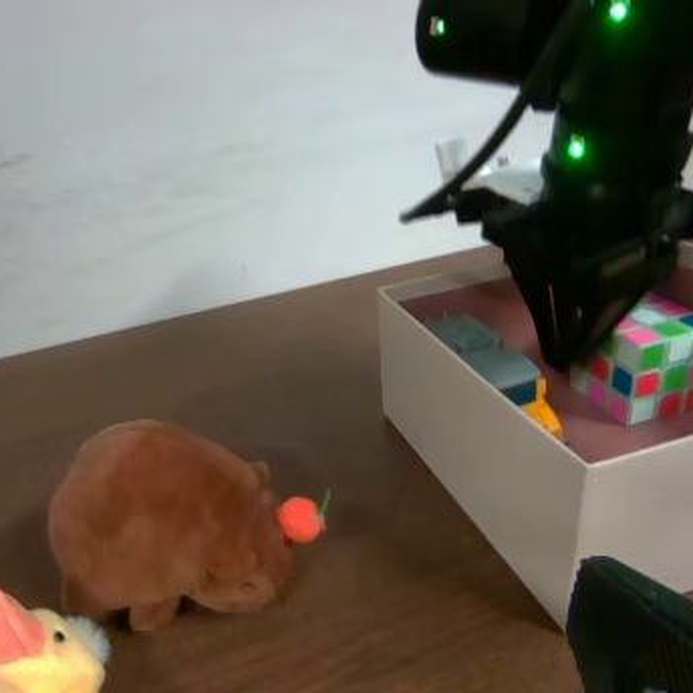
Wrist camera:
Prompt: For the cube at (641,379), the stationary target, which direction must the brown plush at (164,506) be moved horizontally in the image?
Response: Right

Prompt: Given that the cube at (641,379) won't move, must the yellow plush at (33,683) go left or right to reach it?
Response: Right

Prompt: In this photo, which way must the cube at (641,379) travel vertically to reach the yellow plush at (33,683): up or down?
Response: Down

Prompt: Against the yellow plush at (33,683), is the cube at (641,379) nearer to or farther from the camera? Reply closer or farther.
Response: Farther

